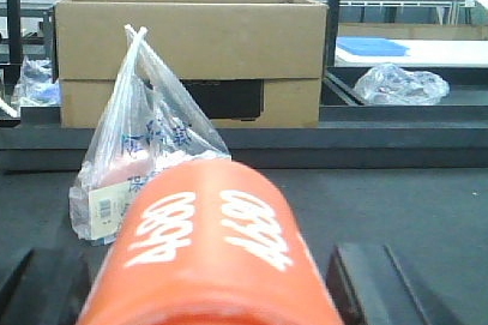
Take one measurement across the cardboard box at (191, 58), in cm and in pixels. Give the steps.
True size ≈ 43.4 cm
Edges: (58, 58), (321, 58)
Size in pixels = 321 - 58 = 263 px
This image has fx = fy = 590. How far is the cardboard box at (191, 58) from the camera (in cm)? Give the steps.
Depth = focal length * true size / size in pixels = 590 * 43.4 / 263 = 97.4 cm
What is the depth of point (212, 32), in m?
0.962
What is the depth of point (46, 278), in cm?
9.4
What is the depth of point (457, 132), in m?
1.031
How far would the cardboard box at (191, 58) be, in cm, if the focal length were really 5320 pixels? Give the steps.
Depth = focal length * true size / size in pixels = 5320 * 43.4 / 263 = 877.9 cm
